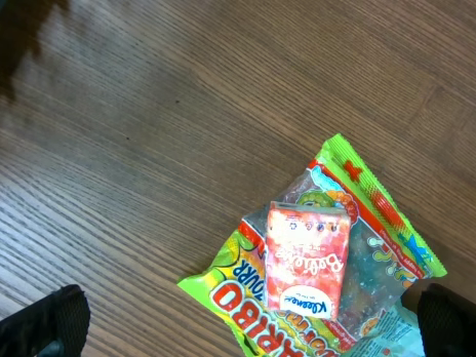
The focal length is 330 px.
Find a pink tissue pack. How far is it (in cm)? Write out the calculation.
Position in the image: (308, 258)
Opposite edges: (299, 313), (310, 206)
Span in pixels = √((310 - 299)² + (313 - 206)²) = 108 px
Real span ≈ 7.2 cm
Distance = focal length × real span / span in pixels = 330 × 7.2 / 108 = 22.0 cm
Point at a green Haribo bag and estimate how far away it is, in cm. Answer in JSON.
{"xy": [378, 254], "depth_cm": 23.7}
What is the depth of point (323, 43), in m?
0.246
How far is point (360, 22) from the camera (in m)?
0.246
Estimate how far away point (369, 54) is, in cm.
25.0
